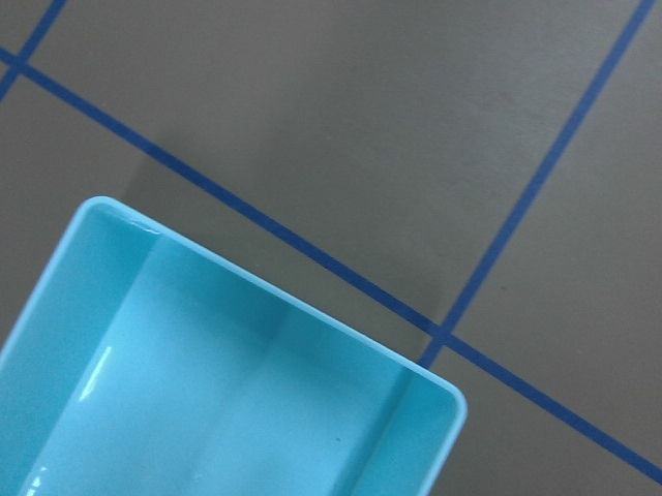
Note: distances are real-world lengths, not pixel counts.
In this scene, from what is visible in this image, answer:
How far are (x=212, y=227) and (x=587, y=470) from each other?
1.112ft

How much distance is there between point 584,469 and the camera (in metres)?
0.357

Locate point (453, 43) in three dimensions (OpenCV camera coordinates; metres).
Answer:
(0.096, -0.159, 0.374)

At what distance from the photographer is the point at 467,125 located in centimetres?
37.1

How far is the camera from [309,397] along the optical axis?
0.362 m

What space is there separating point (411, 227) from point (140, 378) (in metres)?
0.238

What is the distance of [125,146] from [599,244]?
0.375 metres

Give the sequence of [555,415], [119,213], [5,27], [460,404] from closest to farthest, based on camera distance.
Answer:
[460,404], [119,213], [555,415], [5,27]

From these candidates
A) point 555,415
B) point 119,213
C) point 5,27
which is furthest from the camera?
point 5,27

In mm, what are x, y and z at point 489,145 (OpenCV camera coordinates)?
(123, -78, 369)

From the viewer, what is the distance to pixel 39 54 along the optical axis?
381 mm

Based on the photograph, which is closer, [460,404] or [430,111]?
[460,404]

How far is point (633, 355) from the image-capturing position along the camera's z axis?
360 mm

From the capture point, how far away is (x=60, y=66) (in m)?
0.381

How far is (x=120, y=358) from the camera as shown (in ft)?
1.204

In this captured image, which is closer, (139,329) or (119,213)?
(119,213)

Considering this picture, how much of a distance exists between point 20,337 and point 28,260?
135mm

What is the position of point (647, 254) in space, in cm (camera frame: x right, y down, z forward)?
(24.1, 0.6, 36.3)

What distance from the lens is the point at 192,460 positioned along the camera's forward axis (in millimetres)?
362

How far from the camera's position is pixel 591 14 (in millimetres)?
373

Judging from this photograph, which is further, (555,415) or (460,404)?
(555,415)

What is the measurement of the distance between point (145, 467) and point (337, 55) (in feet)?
1.154

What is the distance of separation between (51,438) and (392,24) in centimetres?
41.5
